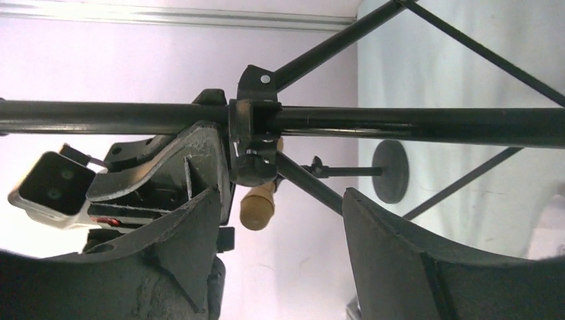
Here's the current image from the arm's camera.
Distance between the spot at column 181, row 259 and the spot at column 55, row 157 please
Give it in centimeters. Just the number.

19.7

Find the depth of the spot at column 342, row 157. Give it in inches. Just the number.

29.0

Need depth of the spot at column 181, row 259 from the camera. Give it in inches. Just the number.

3.6

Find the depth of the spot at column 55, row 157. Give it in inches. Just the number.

8.7

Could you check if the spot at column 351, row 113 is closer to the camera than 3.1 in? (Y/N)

N

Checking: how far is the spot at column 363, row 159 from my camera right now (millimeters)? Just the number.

641

